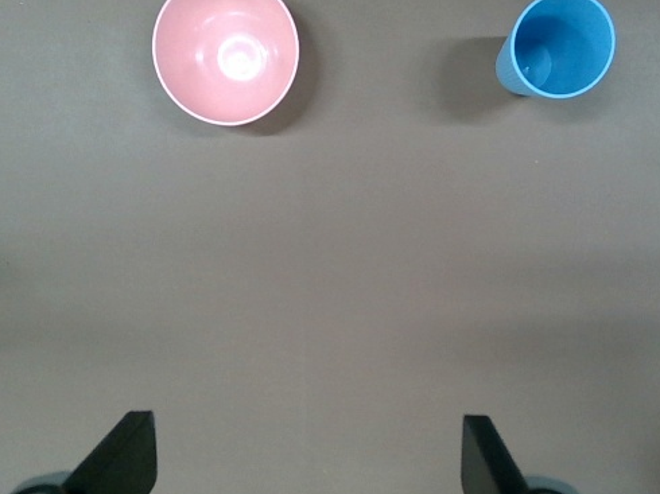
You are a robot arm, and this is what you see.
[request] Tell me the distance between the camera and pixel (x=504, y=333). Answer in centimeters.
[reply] 55.6 cm.
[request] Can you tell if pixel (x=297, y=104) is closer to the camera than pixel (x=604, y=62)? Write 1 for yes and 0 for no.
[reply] 0
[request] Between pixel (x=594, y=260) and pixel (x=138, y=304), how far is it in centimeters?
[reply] 49.2 cm.
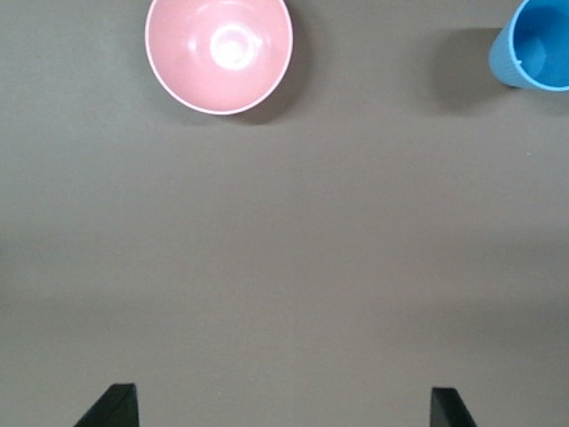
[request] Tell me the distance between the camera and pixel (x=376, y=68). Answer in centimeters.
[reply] 49.3 cm.
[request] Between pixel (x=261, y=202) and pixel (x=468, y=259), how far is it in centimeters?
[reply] 22.5 cm.
